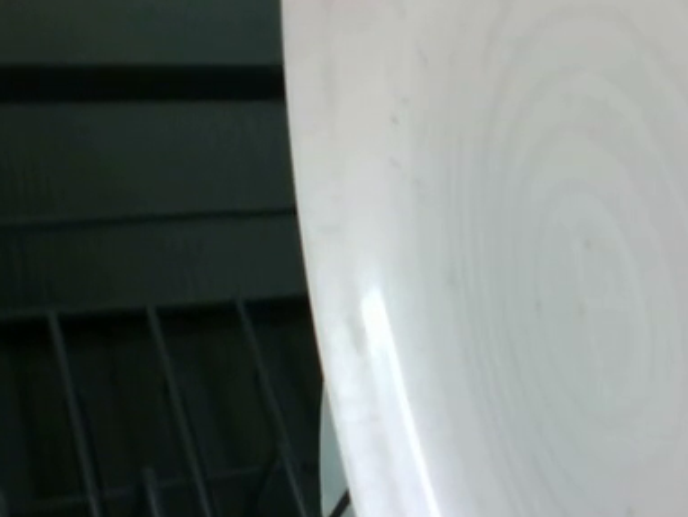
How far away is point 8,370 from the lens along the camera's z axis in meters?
0.335

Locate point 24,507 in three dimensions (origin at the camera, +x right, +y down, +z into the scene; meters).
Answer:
(-0.088, 0.069, 0.304)

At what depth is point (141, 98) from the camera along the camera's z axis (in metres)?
0.427

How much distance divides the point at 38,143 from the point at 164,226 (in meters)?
0.056

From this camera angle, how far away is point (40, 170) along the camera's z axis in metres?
0.393

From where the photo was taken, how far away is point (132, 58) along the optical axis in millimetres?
438

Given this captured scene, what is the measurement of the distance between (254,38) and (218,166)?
0.074 meters

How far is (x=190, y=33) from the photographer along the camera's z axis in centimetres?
45.4

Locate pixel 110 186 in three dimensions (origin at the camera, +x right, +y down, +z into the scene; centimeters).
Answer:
(-8.2, -2.5, 39.6)

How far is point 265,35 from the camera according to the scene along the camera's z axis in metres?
0.464

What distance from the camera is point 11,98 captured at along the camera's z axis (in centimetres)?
41.2

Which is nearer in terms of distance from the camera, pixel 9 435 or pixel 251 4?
pixel 9 435

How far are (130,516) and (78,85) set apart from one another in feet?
0.595

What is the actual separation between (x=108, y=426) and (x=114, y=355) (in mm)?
26

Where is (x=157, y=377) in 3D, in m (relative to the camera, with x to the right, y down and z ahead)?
(-0.058, 0.037, 0.343)

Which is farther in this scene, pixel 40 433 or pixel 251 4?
pixel 251 4

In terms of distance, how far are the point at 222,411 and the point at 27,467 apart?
0.058 m

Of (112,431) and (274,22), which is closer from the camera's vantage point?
(112,431)

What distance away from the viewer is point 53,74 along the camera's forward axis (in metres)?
0.423

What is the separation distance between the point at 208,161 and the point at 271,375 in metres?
0.103

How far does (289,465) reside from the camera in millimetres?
325
